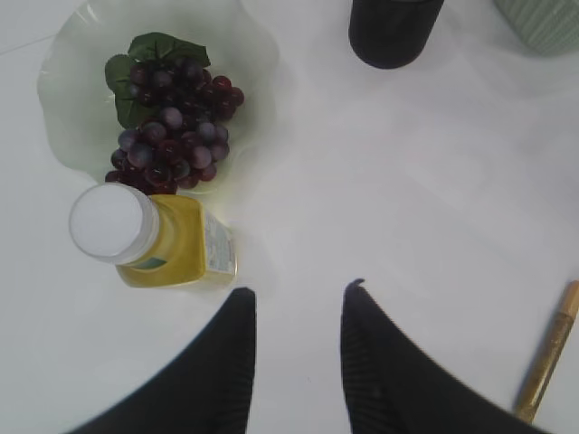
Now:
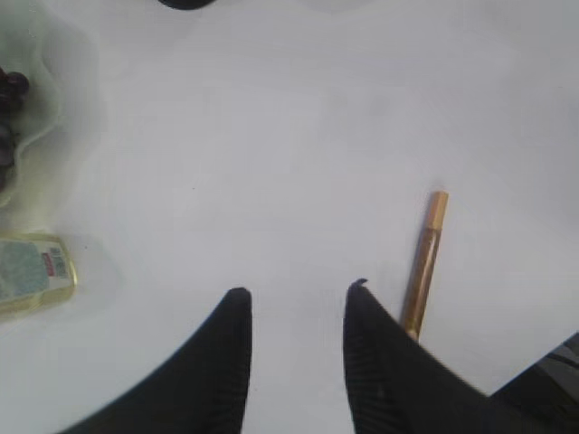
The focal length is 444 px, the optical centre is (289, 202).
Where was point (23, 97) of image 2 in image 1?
[237, 108]
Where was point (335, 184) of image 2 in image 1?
[480, 251]
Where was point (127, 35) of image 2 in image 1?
[327, 82]
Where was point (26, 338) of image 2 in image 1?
[180, 309]
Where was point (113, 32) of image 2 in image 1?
[316, 76]
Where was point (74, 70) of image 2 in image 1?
[277, 99]
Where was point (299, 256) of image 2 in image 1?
[434, 306]
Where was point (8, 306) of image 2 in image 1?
[213, 275]
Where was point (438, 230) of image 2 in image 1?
[572, 317]
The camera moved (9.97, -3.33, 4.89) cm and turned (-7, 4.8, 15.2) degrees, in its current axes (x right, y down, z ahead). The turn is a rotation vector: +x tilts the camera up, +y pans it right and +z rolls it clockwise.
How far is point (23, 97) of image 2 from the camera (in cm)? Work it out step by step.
In image 1: (237, 108)
Lens distortion: small
Corrected for the turn = (237, 108) rotated by (7, -4.8, -15.2) degrees = (165, 71)
Disparity in x = 165 - 23 = 142 px
Pixels from centre = 165 - 289 = -124 px
Depth = (focal length * move right - pixels from centre * move ahead) / disparity = (444 * 9.97 - (-124) * 4.89) / 142 = (4426.68 - (-606.36)) / 142 = 5033.04 / 142 = 35.4 cm
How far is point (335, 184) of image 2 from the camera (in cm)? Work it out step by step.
In image 1: (480, 251)
Lens distortion: small
Corrected for the turn = (480, 251) rotated by (7, -4.8, -15.2) degrees = (437, 151)
Disparity in x = 437 - 335 = 102 px
Pixels from centre = 437 - 289 = 148 px
Depth = (focal length * move right - pixels from centre * move ahead) / disparity = (444 * 9.97 - 148 * 4.89) / 102 = (4426.68 - 723.72) / 102 = 3702.96 / 102 = 36.3 cm
